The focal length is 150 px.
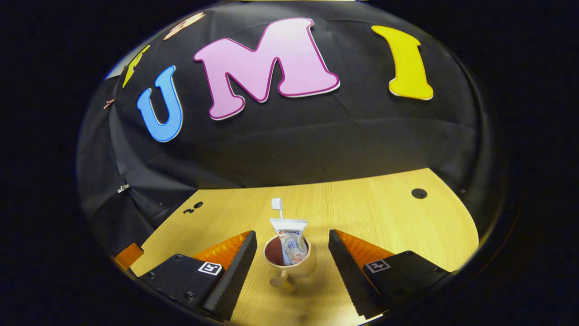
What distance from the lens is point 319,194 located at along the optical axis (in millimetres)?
445

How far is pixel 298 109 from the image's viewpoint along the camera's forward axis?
351 millimetres

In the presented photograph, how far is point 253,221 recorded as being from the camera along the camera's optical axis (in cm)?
40.3

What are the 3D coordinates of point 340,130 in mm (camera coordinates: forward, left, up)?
(370, -139, 115)

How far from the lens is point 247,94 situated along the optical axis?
0.334 meters

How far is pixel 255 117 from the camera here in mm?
376

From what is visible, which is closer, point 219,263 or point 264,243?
point 219,263

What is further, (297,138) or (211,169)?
(211,169)

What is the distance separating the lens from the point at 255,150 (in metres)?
0.446

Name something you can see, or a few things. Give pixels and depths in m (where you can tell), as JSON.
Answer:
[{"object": "beige cup", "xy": [302, 268], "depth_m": 0.174}, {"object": "white toothbrush", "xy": [277, 204]}, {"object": "white toothpaste tube", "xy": [290, 238], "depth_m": 0.169}, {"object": "light wooden table", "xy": [384, 213], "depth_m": 0.293}]

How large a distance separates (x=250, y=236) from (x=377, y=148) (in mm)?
423

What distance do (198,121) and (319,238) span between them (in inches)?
20.42

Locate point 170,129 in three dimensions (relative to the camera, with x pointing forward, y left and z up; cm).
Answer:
(39.9, 45.5, 16.5)

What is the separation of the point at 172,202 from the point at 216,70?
33.43 inches

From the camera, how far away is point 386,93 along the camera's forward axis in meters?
0.278

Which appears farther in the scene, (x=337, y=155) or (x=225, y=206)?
(x=225, y=206)

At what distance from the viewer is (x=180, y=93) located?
0.318 meters

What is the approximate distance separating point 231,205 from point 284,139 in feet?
1.120
